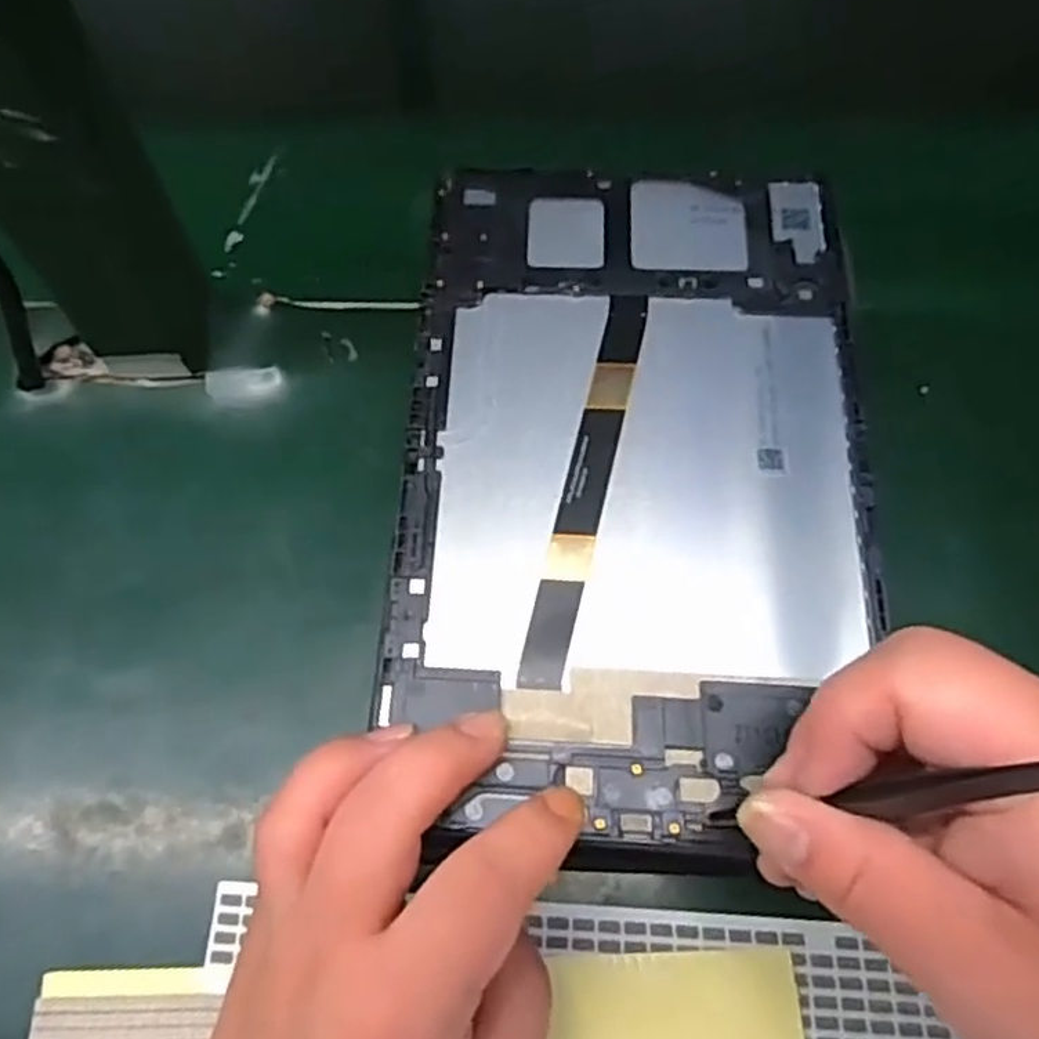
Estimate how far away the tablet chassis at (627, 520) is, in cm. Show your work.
Edges: (627, 176), (627, 874)
True size: about 22.9 cm
Size in the image = 874 - 176 = 698 px
Focal length: about 880 px
Depth = focal length * true size / size in the image = 880 * 22.9 / 698 = 28.9 cm
